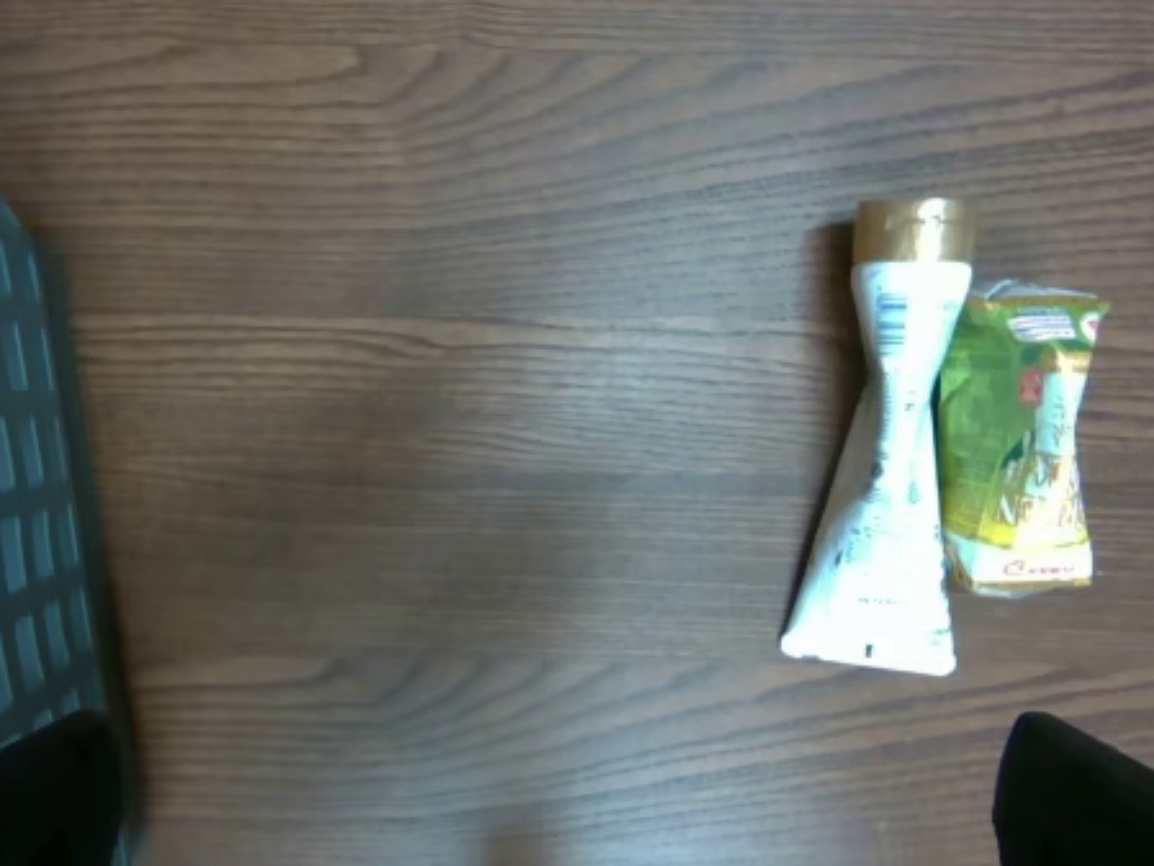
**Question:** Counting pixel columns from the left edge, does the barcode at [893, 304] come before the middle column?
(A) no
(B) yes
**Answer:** (A)

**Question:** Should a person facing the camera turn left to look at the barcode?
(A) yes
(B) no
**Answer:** (A)

